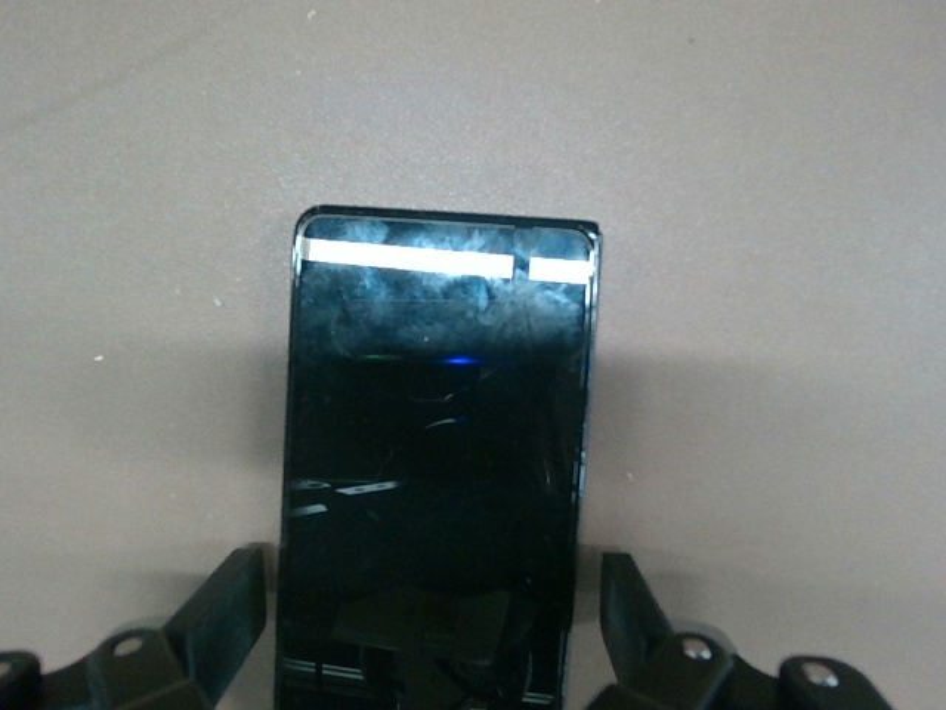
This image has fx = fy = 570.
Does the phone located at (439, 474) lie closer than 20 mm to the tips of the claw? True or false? false
